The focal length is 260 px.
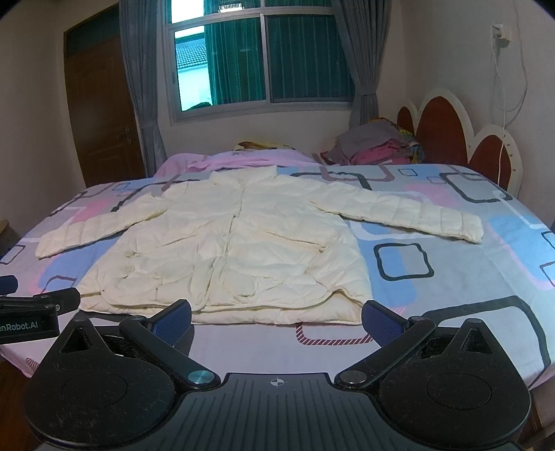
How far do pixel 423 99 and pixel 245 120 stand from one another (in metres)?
1.400

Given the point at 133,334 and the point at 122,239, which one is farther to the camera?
the point at 122,239

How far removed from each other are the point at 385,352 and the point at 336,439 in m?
0.036

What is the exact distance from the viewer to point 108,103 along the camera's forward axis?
67.86 inches

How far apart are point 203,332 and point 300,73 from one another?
213.2cm

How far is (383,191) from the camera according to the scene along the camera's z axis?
69.0cm

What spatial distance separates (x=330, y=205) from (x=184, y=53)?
2.076m

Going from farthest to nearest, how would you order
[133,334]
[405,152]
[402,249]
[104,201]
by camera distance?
[405,152]
[104,201]
[402,249]
[133,334]

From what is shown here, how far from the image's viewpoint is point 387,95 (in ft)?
5.939

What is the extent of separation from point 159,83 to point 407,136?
2012 mm

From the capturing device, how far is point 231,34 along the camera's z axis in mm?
1614

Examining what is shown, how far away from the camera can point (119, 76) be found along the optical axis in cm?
160.2

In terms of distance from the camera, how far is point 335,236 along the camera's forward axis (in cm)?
46.3

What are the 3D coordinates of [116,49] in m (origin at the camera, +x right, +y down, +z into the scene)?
(-1.414, -1.657, 1.456)

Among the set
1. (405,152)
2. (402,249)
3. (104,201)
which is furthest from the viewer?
(405,152)

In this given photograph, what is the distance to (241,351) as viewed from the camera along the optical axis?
0.985 ft

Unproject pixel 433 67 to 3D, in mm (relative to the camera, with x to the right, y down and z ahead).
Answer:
(1084, -1212, 1272)

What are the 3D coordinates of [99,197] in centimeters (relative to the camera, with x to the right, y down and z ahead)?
(-68.3, -16.1, 80.7)

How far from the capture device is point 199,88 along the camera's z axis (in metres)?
1.868

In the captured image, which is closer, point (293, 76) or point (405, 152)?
point (405, 152)

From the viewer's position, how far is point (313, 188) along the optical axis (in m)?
0.683

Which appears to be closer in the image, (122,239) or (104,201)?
(122,239)

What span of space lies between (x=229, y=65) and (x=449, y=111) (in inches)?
66.66
